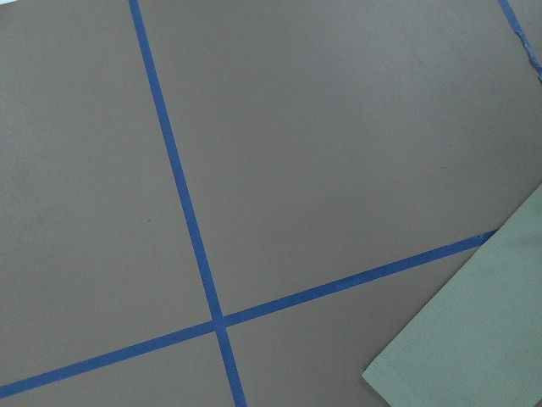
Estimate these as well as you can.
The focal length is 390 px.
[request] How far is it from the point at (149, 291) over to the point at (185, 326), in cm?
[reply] 4.7
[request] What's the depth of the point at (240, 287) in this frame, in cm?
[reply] 37.0
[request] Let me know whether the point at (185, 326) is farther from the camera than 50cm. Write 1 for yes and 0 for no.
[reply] 0
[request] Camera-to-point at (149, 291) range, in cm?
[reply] 36.8
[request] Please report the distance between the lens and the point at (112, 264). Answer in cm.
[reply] 37.3
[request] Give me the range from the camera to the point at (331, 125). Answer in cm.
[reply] 40.5
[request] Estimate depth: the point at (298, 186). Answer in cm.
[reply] 39.1
